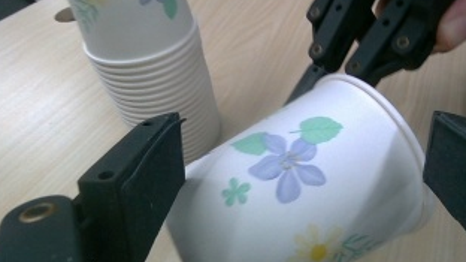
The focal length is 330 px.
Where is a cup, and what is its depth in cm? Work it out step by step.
Position in the image: (308, 190)
Edges: (179, 254), (410, 132)
Apparent size = √((410 − 179)² + (254 − 132)²) = 261 px
Physical size ≈ 7.6 cm
Distance from the camera = focal length × physical size / apparent size = 330 × 7.6 / 261 = 9.6 cm
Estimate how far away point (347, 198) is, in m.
0.105
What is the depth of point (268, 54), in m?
0.359
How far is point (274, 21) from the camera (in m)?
0.409
